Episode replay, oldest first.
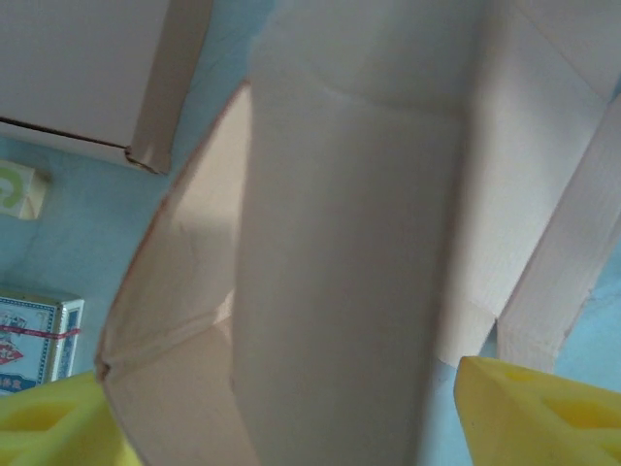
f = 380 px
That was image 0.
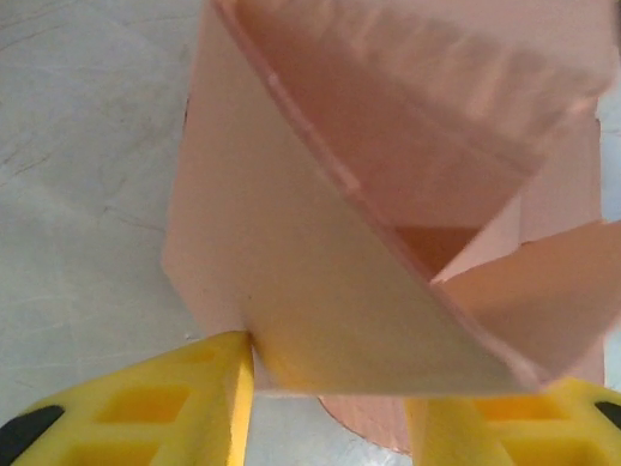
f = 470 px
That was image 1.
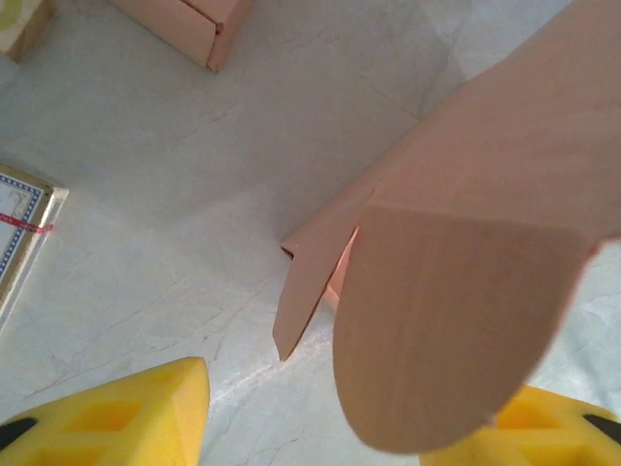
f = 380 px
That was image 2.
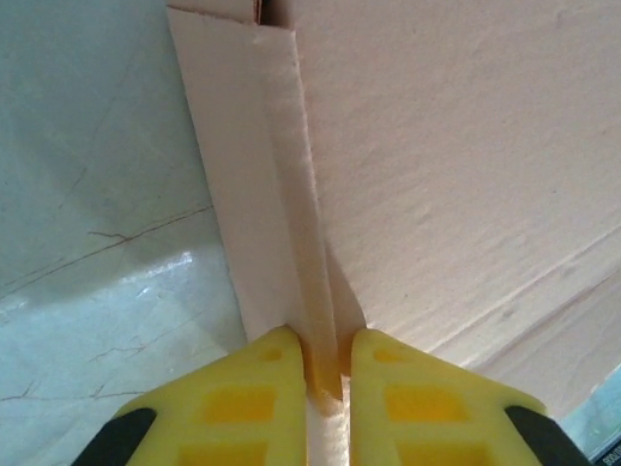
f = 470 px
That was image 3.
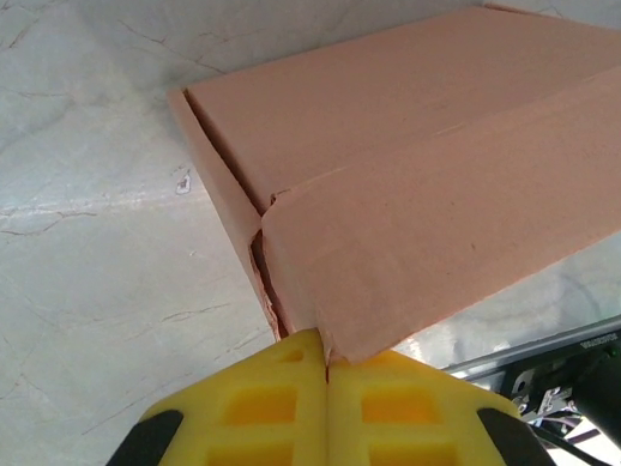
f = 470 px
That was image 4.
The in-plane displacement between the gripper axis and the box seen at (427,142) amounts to 2.4cm to the right and 3.1cm up.
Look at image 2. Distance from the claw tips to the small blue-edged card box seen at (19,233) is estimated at 13.1cm.
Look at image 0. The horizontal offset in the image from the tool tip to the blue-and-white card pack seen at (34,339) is 14.4cm to the left.
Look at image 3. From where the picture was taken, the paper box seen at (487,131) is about 9.4cm away.
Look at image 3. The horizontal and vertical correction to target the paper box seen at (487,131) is 3.2cm to the right and 4.0cm up.
